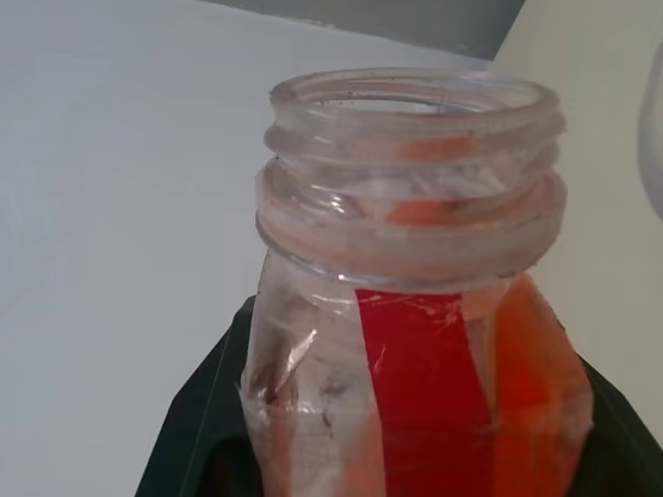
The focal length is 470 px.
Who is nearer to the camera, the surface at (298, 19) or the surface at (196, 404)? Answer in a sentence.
That would be the surface at (196, 404).
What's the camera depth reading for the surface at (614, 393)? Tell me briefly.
Maybe 0.073m.
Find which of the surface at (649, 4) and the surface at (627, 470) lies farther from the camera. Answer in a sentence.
The surface at (649, 4) is more distant.
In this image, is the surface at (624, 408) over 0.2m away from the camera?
no
